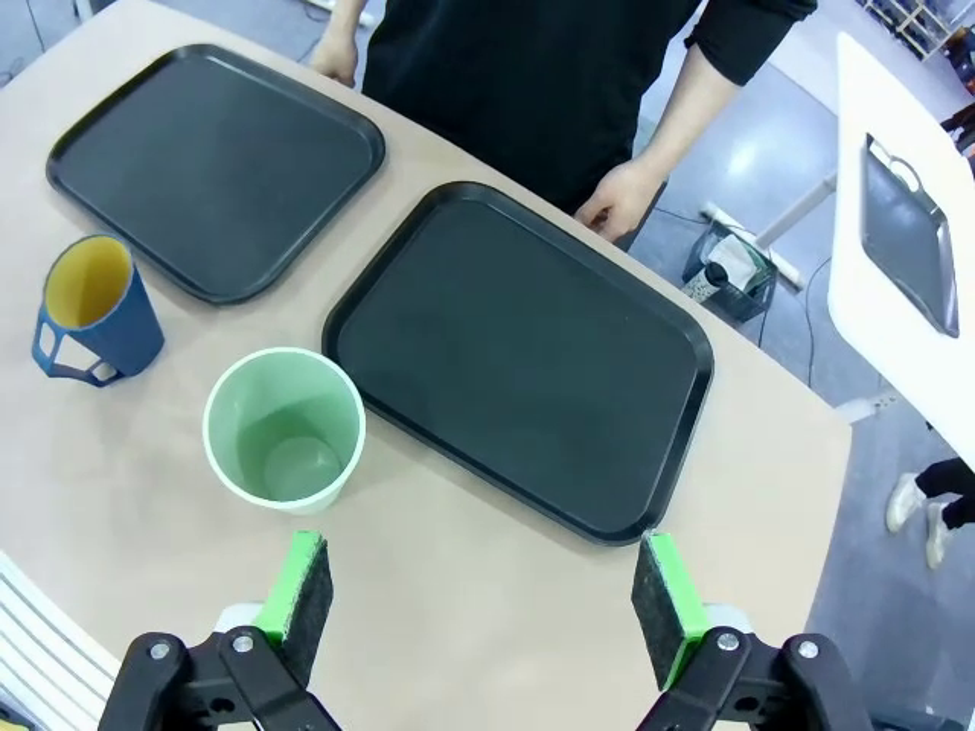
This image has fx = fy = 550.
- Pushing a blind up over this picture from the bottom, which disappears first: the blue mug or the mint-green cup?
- the mint-green cup
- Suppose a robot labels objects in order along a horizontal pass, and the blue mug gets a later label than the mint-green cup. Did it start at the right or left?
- right
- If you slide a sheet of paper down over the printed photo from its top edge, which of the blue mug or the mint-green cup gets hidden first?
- the blue mug
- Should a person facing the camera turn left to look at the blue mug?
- no
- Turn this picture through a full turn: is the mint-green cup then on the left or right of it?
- left
